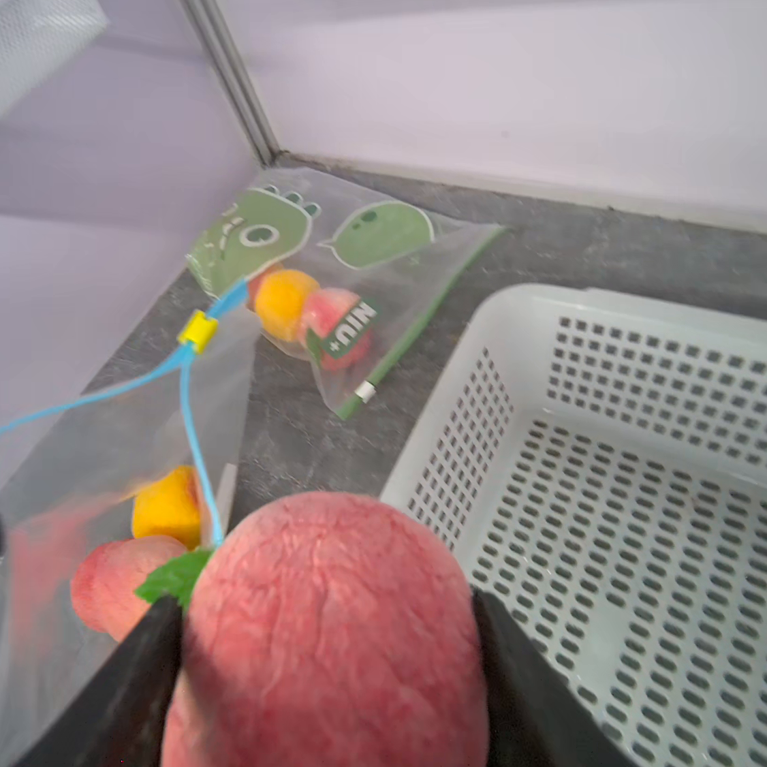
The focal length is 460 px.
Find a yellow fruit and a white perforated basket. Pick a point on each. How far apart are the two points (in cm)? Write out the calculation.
Yellow fruit: at (285, 289), depth ≈ 47.2 cm
White perforated basket: at (693, 480), depth ≈ 31.9 cm
Difference in the image plane ≈ 33.0 cm
Depth difference = 47.2 − 31.9 = 15.3 cm
Straight-line distance = √(difference in the image plane² + depth difference²) = √(33.0² + 15.3²) = 36.4 cm
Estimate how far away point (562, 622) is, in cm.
30.4
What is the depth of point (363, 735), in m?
0.068
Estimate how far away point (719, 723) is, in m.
0.256
